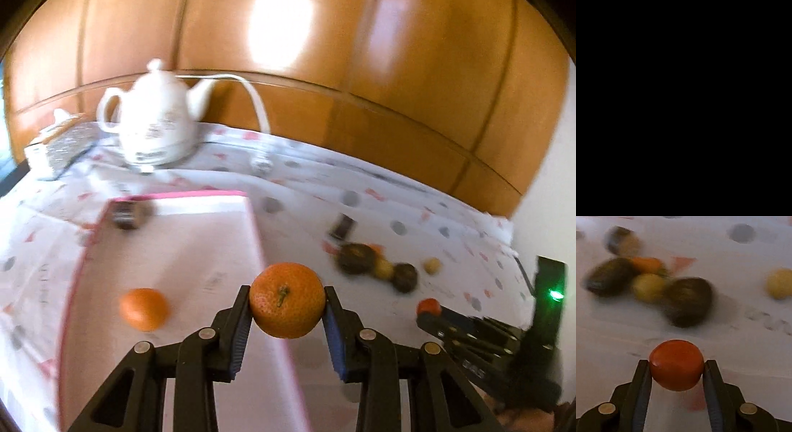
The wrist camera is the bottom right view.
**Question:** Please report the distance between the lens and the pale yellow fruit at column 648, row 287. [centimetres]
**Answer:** It's 17.6 centimetres away.

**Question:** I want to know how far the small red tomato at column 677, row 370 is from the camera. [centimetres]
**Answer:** Maybe 11.2 centimetres.

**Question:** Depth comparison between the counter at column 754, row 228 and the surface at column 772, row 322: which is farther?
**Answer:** The counter at column 754, row 228 lies farther out.

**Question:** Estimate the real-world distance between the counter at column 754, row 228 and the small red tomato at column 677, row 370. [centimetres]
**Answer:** The distance is about 20.3 centimetres.

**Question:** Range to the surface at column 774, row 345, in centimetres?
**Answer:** That's 15.5 centimetres.

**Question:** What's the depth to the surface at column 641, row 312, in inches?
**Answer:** Around 7.2 inches.

